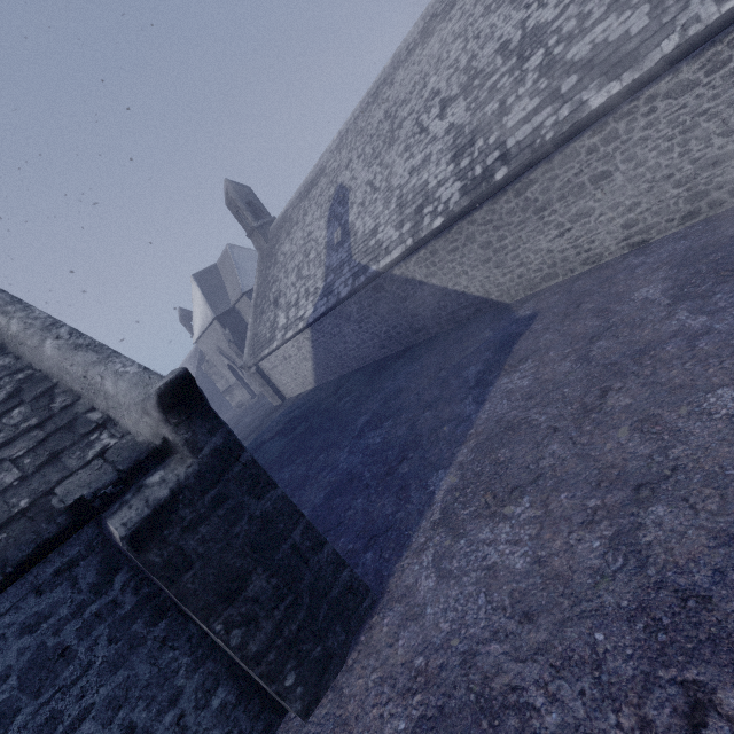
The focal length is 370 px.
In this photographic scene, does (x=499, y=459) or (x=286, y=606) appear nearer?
(x=286, y=606)

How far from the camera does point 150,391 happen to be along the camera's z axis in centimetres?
351

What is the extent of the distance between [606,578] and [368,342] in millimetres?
12392

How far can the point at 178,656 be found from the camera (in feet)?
10.8

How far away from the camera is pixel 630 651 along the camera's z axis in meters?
2.42

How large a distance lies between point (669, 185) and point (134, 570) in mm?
10271

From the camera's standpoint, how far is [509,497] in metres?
4.22

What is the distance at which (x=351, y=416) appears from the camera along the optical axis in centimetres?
1073

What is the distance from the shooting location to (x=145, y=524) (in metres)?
3.09

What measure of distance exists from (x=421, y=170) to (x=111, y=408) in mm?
10769

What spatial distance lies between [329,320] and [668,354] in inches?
483

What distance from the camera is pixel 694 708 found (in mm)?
2043

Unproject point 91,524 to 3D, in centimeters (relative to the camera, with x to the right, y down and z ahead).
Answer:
(-239, 137, 319)

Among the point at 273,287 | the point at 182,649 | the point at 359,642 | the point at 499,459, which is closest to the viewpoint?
the point at 182,649

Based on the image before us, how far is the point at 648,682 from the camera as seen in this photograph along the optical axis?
2240mm

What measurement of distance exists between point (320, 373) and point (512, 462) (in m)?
14.3

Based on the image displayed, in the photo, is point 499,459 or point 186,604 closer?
point 186,604

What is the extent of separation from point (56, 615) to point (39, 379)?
2547 millimetres

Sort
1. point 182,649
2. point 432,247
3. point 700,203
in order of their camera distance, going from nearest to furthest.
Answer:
point 182,649 → point 700,203 → point 432,247

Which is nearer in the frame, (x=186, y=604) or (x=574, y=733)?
(x=574, y=733)

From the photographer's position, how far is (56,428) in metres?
3.62

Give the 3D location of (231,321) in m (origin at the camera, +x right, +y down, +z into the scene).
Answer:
(-11.35, -3.78, 30.66)

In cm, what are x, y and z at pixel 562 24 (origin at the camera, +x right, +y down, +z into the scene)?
(427, -747, 801)
